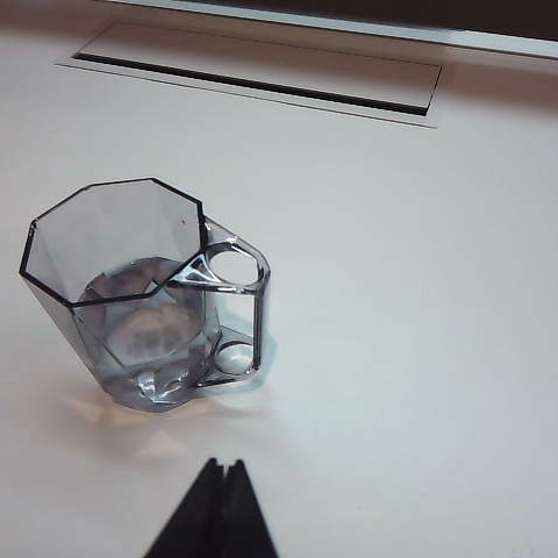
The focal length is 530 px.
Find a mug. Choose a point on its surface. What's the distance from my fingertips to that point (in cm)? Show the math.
Where the fingertips would meet: at (228, 483), depth ~ 9.6 cm
Mug: at (116, 262), depth ~ 27.6 cm
Ahead = object depth - fingertip depth = 27.6 - 9.6 = 18.0 cm
Right of the fingertips ~ -7.5 cm
Down from the fingertips ~ -4.5 cm
Total distance = sqrt(ahead**2 + right**2 + down**2) = sqrt(18.0**2 + (-7.5)**2 + (-4.5)**2) = 20.0 cm
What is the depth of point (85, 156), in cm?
44.3
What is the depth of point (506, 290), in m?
0.335
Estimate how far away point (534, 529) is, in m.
0.241
